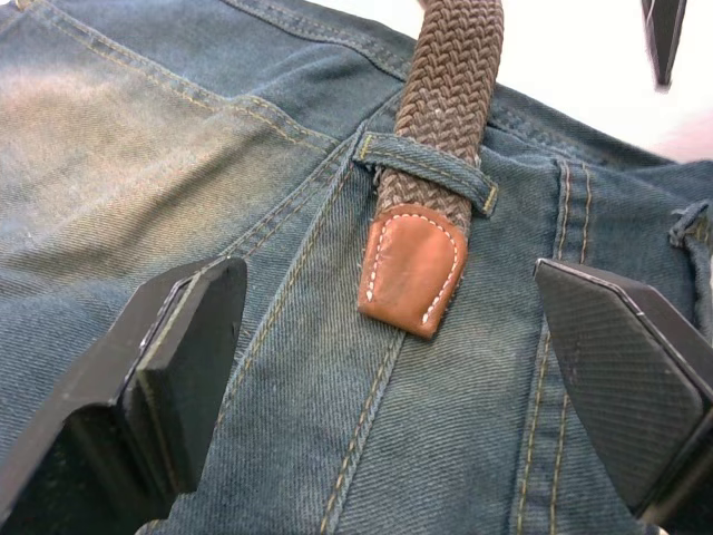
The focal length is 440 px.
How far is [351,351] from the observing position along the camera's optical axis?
0.121 m

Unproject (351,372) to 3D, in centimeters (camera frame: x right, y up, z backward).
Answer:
(-0.1, -2.8, -11.8)

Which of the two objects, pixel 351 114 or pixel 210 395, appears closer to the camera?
pixel 210 395

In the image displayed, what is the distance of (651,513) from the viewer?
6.5 cm

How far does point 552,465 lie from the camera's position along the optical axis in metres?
0.105

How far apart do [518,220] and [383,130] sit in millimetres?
59

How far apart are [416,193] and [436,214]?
0.010 m

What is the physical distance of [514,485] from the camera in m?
0.104

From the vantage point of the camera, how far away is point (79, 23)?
20.5 cm

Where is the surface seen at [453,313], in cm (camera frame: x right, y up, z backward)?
(2.9, -1.4, -12.9)

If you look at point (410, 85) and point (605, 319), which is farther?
point (410, 85)

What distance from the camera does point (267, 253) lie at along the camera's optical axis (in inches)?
5.41

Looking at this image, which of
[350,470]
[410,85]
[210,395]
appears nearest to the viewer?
[210,395]

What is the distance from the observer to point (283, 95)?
171mm

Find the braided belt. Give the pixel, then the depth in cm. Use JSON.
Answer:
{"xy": [446, 100], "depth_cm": 15.5}

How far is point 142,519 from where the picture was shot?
0.065m

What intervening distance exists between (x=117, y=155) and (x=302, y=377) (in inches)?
4.49

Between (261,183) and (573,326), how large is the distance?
11.0 cm
